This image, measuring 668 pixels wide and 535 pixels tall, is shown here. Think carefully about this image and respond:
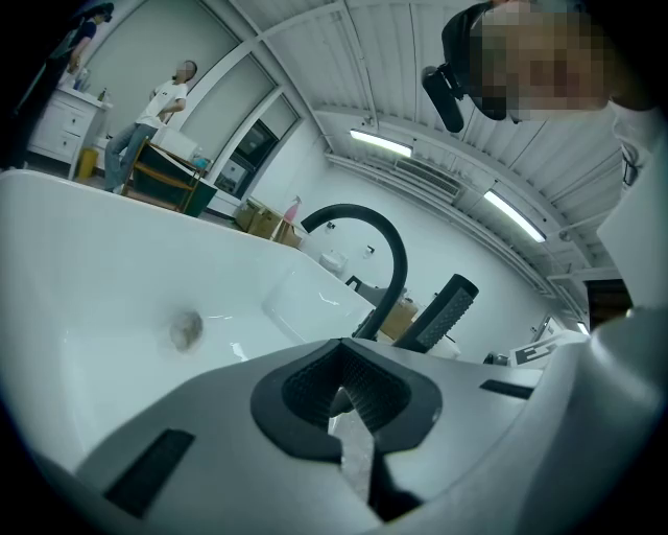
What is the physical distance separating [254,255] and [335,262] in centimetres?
221.6

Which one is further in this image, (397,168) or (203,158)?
(397,168)

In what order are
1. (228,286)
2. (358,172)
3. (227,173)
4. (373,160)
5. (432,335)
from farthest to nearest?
(358,172) → (373,160) → (227,173) → (228,286) → (432,335)

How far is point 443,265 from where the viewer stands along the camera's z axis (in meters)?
2.811

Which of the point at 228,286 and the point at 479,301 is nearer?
the point at 228,286

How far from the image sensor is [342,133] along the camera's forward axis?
2.788 metres

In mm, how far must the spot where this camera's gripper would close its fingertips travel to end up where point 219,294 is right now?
804

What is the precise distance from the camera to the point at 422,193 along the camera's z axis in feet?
8.590

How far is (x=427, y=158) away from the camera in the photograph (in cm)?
215.4

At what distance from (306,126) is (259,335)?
3.719 meters

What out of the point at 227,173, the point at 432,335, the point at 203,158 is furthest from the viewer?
the point at 227,173

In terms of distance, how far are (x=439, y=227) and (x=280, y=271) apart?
127.66 inches

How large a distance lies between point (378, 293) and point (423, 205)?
2755 mm

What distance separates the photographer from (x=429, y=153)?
79.28 inches

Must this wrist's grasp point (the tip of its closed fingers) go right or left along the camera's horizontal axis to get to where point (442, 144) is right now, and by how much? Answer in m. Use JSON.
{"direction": "right", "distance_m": 1.387}

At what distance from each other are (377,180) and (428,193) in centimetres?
127.1

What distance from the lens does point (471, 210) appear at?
251.8 centimetres

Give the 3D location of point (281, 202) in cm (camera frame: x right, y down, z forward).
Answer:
(-121.2, -143.2, 329.2)

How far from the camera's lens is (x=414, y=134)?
5.432ft

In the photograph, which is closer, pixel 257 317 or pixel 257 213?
pixel 257 317

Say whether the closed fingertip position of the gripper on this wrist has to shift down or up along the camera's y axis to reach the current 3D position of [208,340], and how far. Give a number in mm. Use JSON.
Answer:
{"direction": "down", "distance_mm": 273}

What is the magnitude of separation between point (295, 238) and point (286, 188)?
51.02 inches

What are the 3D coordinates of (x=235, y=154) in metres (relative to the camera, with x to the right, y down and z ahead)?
(-1.722, -1.929, 2.110)

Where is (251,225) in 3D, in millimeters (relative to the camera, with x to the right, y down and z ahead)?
(-1424, -690, 2436)

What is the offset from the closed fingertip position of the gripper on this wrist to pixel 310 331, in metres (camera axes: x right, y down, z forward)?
(-0.168, 0.369, 0.851)

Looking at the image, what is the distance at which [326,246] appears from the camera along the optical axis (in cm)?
367.5

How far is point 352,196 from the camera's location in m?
3.555
